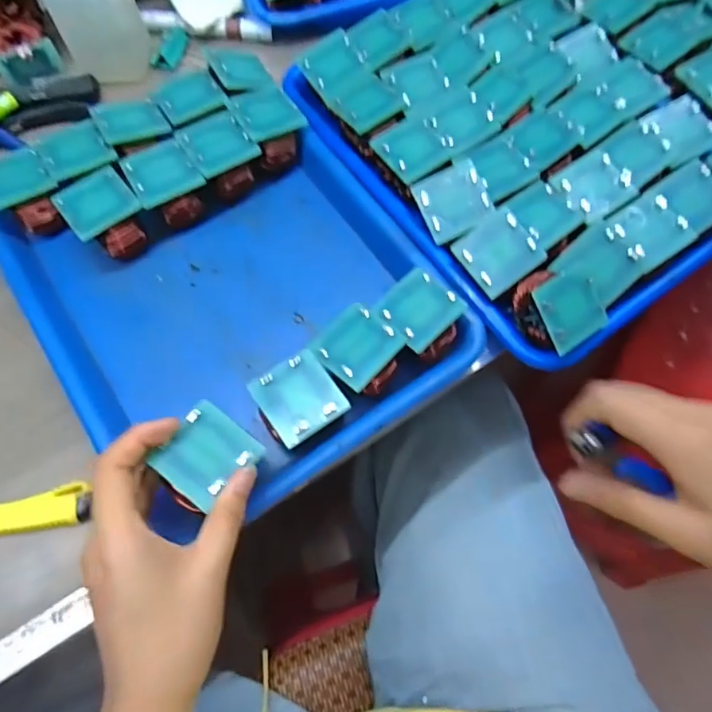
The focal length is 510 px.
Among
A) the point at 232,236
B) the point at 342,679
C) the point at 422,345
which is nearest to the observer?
the point at 422,345

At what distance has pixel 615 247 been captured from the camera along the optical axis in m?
0.34

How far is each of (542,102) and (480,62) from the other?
0.196 ft

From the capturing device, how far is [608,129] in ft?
1.28

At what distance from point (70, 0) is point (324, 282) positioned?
30.0 cm

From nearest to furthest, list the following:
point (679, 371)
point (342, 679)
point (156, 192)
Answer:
point (156, 192) → point (342, 679) → point (679, 371)

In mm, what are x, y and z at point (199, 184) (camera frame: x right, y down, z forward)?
(-113, -124, 373)

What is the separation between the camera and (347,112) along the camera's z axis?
0.39 metres

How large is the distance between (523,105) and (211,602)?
401 mm

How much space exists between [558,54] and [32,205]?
42.0 centimetres

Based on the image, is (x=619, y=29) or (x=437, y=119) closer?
(x=437, y=119)

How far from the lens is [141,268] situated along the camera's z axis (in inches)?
15.25

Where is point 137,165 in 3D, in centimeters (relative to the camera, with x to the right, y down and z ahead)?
(-15.8, -13.7, 37.3)

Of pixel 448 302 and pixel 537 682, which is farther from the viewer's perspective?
pixel 537 682

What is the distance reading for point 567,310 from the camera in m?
0.33

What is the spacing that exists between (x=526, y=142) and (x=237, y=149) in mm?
214

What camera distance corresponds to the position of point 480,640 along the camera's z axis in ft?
1.28

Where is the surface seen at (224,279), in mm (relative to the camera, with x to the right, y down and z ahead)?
(-100, -58, 391)

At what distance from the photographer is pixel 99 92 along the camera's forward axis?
0.46 metres

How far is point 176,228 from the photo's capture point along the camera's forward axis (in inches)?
15.71

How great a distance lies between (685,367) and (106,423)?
25.95 inches

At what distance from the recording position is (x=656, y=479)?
0.715ft

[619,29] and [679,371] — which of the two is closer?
[619,29]
